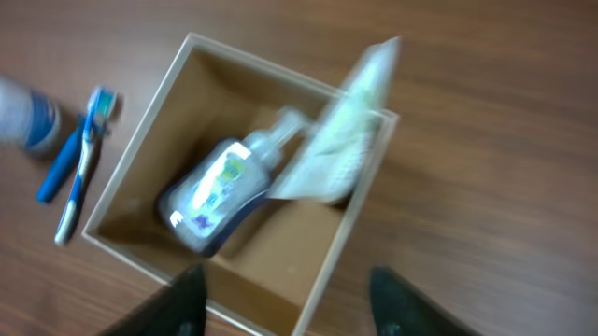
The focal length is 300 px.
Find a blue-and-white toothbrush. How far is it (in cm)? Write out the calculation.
Location: (103, 101)
Edge pixels: (55, 243), (106, 90)
Span in the image = sqrt((106 - 55)^2 + (243 - 90)^2) = 161 px
True span ≈ 18.6 cm
Depth = focal length * true span / span in the image = 300 * 18.6 / 161 = 34.7 cm
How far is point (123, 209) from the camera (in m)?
0.279
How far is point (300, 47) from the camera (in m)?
0.359
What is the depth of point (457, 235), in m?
0.304
